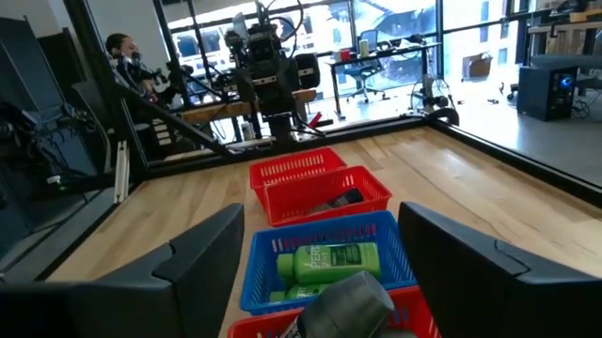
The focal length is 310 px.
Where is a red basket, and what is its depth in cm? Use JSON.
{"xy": [295, 196], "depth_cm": 45.6}
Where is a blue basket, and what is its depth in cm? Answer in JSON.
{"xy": [371, 226], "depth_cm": 34.0}
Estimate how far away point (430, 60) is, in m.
3.741
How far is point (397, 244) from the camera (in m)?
0.301
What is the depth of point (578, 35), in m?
3.032
